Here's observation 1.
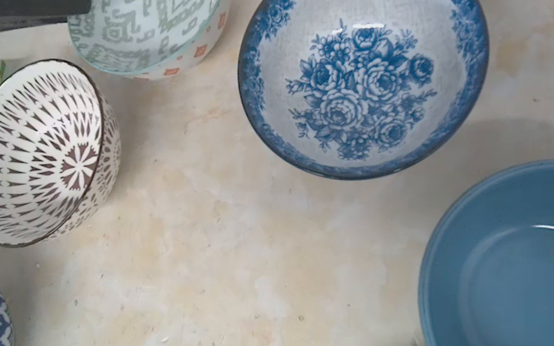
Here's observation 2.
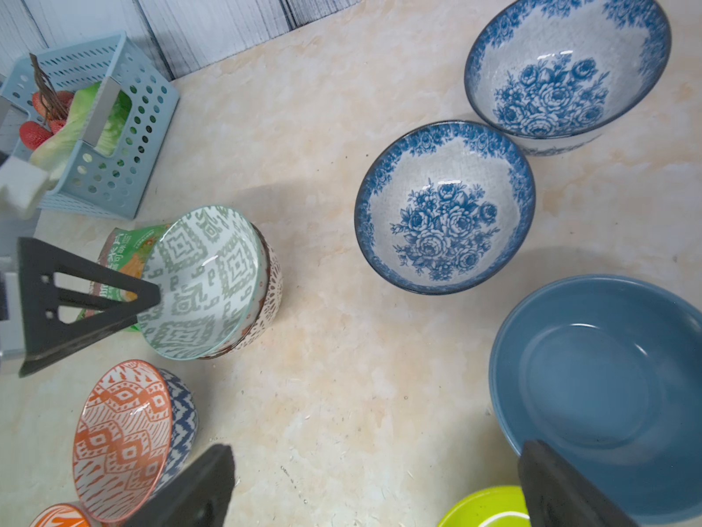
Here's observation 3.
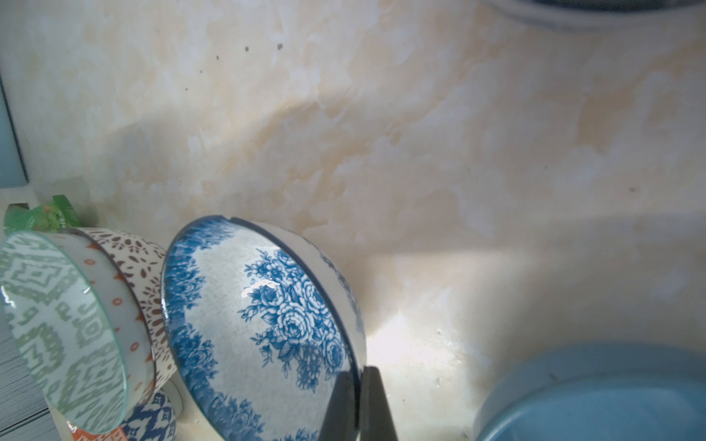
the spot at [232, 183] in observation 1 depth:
0.263m
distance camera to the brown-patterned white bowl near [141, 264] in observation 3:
0.146m
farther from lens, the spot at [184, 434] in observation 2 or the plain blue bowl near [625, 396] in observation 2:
the spot at [184, 434] in observation 2
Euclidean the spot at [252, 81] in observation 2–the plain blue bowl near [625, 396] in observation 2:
0.486m
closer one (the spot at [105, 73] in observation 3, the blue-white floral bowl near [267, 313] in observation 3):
the blue-white floral bowl near [267, 313] in observation 3
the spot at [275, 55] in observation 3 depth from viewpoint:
0.139m
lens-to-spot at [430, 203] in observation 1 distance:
0.231m
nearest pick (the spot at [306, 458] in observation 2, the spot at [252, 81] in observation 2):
the spot at [306, 458] in observation 2
